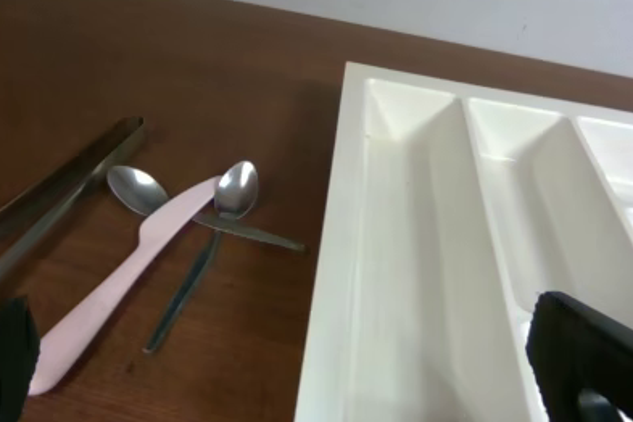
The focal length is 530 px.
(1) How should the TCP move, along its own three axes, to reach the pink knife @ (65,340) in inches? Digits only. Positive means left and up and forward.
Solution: (+4.2, -4.9, +4.4)
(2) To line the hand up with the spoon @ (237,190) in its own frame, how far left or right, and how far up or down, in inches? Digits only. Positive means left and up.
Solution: (+1.2, -4.1)
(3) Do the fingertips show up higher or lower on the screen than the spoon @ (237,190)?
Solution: lower
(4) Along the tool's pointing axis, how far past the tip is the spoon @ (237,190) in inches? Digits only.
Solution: 8.3
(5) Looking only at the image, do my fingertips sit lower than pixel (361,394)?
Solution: no
